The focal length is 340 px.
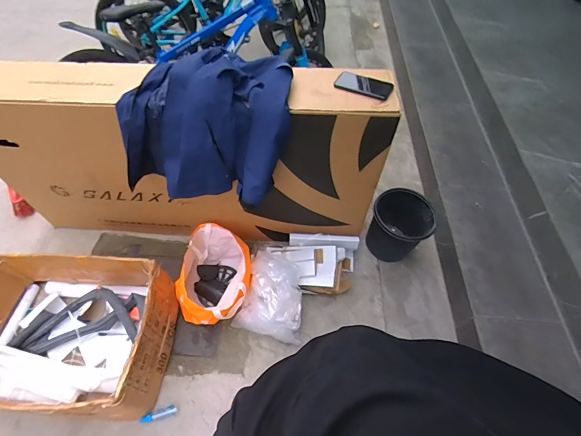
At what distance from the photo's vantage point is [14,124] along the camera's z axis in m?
1.005

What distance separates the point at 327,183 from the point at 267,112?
1.261ft

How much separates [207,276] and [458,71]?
1786 millimetres

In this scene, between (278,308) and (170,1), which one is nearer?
(278,308)

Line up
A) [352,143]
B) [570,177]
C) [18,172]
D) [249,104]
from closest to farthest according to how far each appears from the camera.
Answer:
[249,104], [352,143], [18,172], [570,177]

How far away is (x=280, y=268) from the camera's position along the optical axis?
3.892ft

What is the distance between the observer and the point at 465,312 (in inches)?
50.08

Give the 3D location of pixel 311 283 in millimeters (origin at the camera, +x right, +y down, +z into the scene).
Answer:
(77, 245, 1311)

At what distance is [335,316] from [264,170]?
0.698 m

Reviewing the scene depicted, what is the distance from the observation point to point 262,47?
2060mm

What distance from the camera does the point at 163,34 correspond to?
1.981 m

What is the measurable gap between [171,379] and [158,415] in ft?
0.382

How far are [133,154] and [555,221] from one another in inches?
58.31

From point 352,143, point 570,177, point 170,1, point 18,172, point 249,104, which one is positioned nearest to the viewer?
point 249,104

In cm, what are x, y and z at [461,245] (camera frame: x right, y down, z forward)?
(65.6, 10.5, 135.9)

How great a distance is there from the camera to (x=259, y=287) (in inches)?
48.71

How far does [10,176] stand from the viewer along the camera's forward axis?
1199 mm

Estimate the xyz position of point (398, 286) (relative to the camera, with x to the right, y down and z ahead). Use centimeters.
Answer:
(43.8, 27.9, 143.7)

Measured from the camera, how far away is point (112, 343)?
119.5 centimetres

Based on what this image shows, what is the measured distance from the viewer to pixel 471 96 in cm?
182.4

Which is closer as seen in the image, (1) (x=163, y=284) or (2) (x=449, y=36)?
(1) (x=163, y=284)

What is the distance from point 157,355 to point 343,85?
1.059 metres
